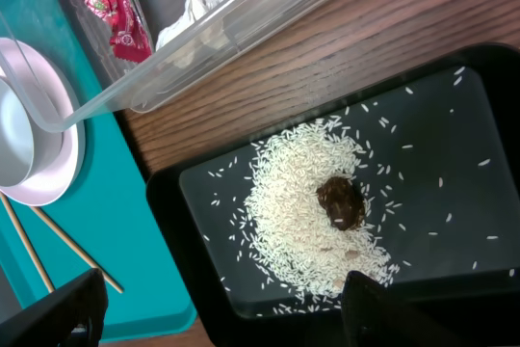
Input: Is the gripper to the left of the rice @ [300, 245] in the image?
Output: yep
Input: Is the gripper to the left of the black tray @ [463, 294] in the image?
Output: yep
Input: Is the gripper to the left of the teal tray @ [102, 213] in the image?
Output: nope
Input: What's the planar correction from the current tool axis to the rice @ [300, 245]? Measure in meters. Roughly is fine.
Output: right by 0.07, down by 0.10
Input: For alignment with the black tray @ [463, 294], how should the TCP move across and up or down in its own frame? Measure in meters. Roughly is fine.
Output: right by 0.18, down by 0.11
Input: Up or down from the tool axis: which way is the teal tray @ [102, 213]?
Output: down
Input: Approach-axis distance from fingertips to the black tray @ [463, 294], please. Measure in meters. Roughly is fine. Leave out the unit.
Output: 0.10
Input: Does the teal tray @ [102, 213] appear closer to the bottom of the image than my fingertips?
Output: nope
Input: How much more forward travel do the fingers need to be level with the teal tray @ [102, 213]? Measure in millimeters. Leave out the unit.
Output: 231
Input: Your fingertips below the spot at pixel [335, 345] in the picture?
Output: nope
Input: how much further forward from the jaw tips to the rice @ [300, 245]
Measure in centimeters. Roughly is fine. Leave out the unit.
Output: 15
